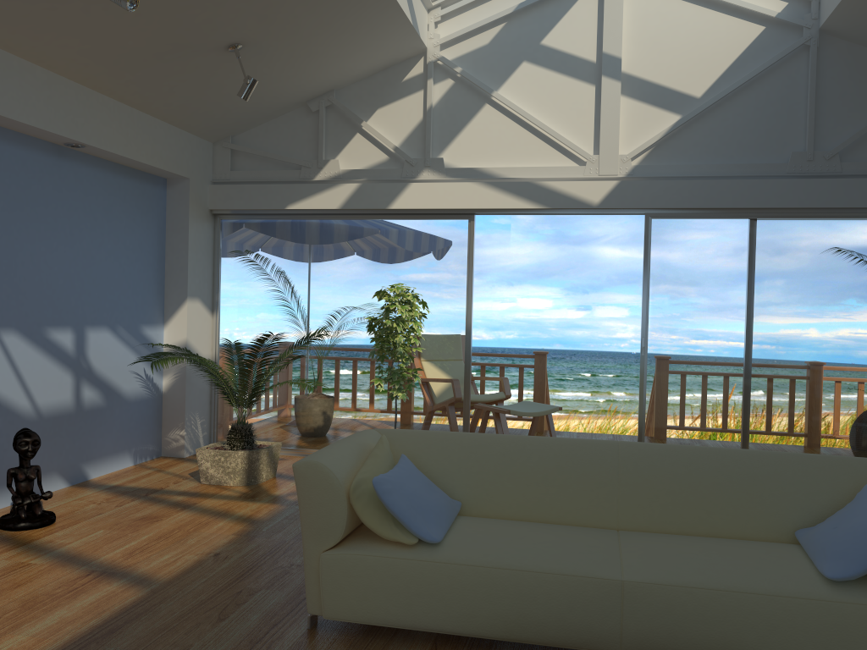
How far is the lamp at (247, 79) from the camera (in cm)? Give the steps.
Endpoints: (235, 43), (247, 101)
Actual span ≈ 38.0 cm
Apparent span = √((247 - 235)² + (101 - 43)²) = 59 px
Focal length ≈ 750 px
Depth = focal length × actual span / apparent span = 750 × 38.0 / 59 = 483.1 cm
